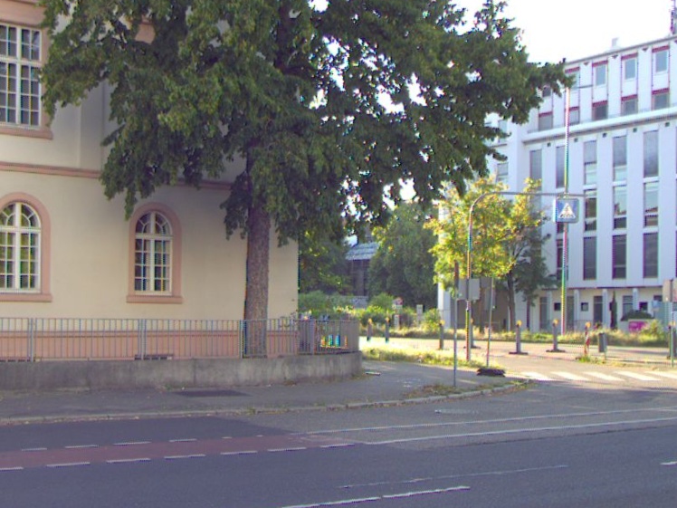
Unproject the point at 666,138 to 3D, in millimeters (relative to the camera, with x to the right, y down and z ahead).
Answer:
(23251, -7913, 69062)

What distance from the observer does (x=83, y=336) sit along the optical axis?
21.2 meters

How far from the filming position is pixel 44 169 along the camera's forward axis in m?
20.7

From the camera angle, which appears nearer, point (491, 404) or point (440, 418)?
point (440, 418)

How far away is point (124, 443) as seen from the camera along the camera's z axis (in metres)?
10.1

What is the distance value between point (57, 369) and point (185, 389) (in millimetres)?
2532

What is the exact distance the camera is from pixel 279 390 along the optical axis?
17337 millimetres

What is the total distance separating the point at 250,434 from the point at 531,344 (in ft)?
111

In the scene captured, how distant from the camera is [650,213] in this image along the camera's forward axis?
6948 centimetres

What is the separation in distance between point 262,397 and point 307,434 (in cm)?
480

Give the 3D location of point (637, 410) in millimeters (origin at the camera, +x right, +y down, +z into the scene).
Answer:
(4772, 2467, 15208)

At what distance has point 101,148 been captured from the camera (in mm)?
21771

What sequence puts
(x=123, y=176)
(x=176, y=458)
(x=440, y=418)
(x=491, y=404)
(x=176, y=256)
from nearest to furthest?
(x=176, y=458) < (x=440, y=418) < (x=491, y=404) < (x=123, y=176) < (x=176, y=256)

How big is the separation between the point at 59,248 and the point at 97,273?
1139 millimetres

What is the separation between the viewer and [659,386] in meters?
22.0

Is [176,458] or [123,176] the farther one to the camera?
[123,176]

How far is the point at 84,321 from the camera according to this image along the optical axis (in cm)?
2120

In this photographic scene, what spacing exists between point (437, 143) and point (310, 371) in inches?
224

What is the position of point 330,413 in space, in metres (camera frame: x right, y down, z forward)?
(-0.15, 2.50, 14.53)

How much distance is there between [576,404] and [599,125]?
59.4 meters

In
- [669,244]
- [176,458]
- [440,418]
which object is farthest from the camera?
[669,244]

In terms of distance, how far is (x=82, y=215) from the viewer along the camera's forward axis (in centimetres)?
2128
